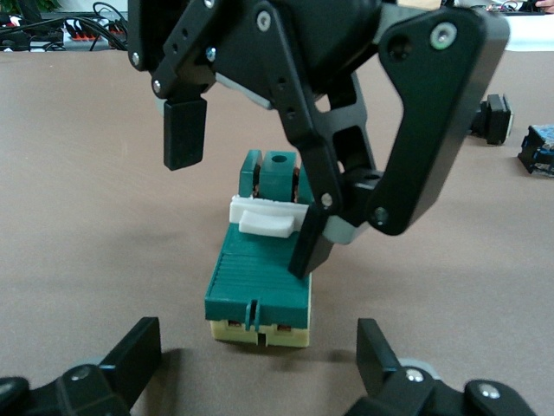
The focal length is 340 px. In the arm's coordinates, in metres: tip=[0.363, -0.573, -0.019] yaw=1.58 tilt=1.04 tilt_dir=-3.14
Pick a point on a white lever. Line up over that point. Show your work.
White lever: at (266, 221)
Where the gripper would land: (258, 338)
Error right in the image ≈ 0.005 m
Error up in the image ≈ 0.021 m
Image right, in the arm's axes = (cos(yaw), sin(yaw)) = (cos(1.58), sin(1.58)) = (-0.009, 1.000)
Image up, in the arm's axes = (-sin(yaw), cos(yaw)) = (-1.000, -0.009)
Move = error right × image right + error up × image up = 0.005 × (-0.009, 1.000) + 0.021 × (-1.000, -0.009) = (-0.021, 0.005) m
Target = tip + move = (0.363, -0.573) + (-0.021, 0.005) = (0.342, -0.568) m
Distance to move = √((-0.021)² + 0.005²) = 0.022 m
Lined up before moving (within 0.02 m)? 0.022 ≥ 0.02, so no
